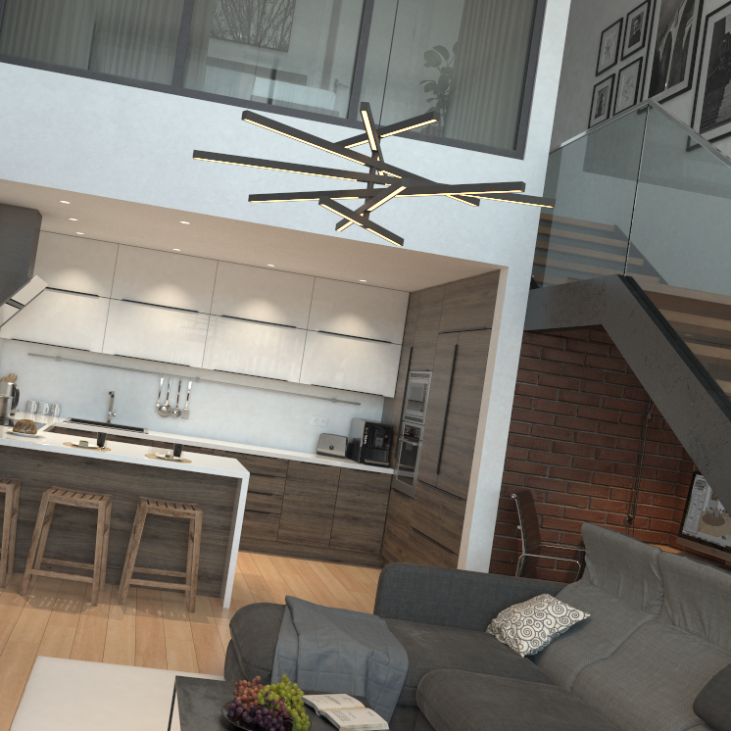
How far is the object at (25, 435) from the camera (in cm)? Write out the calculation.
Edge pixels: (5, 432), (44, 437)
Actual size ≈ 25.5 cm
Size in pixels = sqrt((44 - 5)^2 + (437 - 432)^2) = 39 px
Focal length ≈ 870 px
Depth = focal length * actual size / size in pixels = 870 * 25.5 / 39 = 568.8 cm
